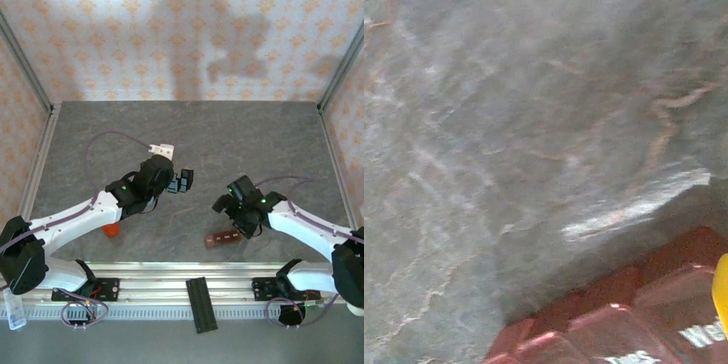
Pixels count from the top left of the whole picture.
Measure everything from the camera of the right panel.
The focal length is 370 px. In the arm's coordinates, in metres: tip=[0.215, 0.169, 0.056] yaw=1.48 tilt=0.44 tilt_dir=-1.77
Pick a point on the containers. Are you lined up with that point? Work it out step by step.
Containers: pixel (621, 321)
Where the gripper would land: (581, 190)
Offset right in the picture ≈ 0.021 m
Offset up in the picture ≈ -0.032 m
Picture right, in the arm's axes = (cos(yaw), sin(yaw)) = (cos(1.48), sin(1.48)) = (0.091, 0.996)
Picture up, in the arm's axes = (-sin(yaw), cos(yaw)) = (-0.996, 0.091)
Move = offset right · picture right + offset up · picture up = 0.021 · (0.091, 0.996) + (-0.032) · (-0.996, 0.091) = (0.034, 0.018) m
Goal = tip + move = (0.215, 0.169) + (0.034, 0.018) = (0.249, 0.187) m
Length of the move = √(0.034² + 0.018²) = 0.038 m
Lined up (within 0.02 m)? 0.038 ≥ 0.02, so no
